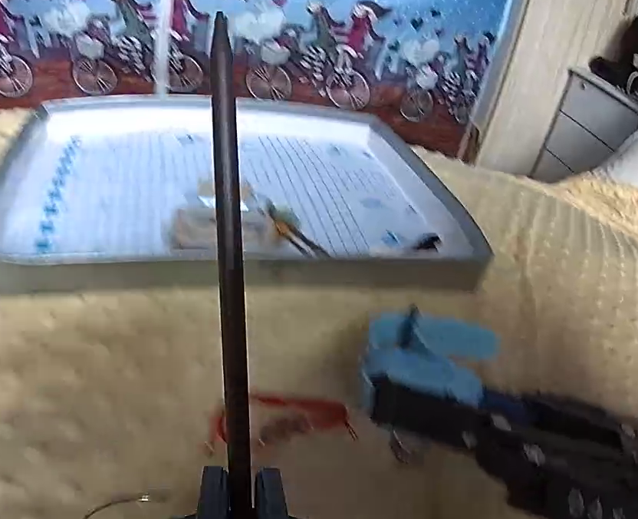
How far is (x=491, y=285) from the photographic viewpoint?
365 mm

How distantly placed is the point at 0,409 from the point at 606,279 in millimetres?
481

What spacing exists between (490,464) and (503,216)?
0.35 m

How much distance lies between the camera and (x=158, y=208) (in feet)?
1.08

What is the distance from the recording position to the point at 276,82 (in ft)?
3.21

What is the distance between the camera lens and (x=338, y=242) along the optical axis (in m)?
0.35

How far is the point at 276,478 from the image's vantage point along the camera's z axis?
104 mm

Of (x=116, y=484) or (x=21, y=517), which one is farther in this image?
(x=116, y=484)

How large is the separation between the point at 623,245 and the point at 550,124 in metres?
0.92

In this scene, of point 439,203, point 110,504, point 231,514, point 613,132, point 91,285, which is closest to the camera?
point 231,514

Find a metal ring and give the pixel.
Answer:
(117, 518)

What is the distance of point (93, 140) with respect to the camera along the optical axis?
0.40 metres

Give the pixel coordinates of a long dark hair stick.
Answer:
(225, 286)

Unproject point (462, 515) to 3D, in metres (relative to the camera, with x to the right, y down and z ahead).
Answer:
(0.074, 0.117, 0.196)

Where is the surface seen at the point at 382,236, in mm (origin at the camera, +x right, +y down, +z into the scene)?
(50, -19, 373)

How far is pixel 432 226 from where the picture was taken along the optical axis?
405 millimetres

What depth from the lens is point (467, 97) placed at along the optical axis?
115.6 centimetres

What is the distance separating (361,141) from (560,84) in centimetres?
101.4

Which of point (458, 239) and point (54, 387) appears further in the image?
point (458, 239)

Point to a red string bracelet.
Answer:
(287,424)
